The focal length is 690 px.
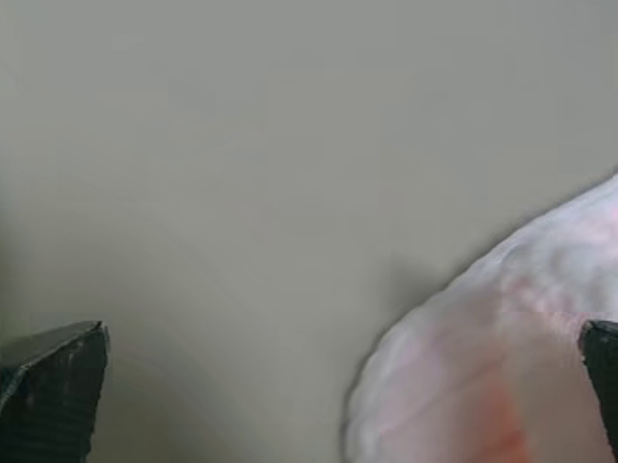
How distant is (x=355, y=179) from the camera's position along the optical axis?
0.594 ft

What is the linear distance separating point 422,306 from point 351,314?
0.060 ft

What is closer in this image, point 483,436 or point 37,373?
point 37,373

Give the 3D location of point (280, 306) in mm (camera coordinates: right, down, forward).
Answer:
(-6, 16, 146)

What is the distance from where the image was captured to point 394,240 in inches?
6.72

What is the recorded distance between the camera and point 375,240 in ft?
0.553

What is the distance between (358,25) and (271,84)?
54mm

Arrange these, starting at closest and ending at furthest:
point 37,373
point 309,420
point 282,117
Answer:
1. point 37,373
2. point 309,420
3. point 282,117

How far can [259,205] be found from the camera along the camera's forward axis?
6.43 inches

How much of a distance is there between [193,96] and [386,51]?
77 mm

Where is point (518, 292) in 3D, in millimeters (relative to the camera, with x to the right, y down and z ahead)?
(52, 15, 171)

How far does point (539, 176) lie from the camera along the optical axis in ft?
0.695

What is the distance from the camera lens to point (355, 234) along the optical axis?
16.7 cm

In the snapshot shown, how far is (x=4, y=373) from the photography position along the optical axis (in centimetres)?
6.9

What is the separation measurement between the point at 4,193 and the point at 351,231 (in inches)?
3.09

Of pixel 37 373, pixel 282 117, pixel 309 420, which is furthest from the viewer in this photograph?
pixel 282 117

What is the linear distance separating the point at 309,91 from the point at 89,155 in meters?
0.071

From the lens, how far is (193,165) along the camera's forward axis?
0.165 meters

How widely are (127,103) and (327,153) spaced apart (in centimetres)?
5.3

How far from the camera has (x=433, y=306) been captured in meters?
0.159

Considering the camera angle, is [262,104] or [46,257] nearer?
[46,257]

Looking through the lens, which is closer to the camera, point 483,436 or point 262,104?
point 483,436

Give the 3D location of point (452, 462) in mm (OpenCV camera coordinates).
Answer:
(28, 46, 133)
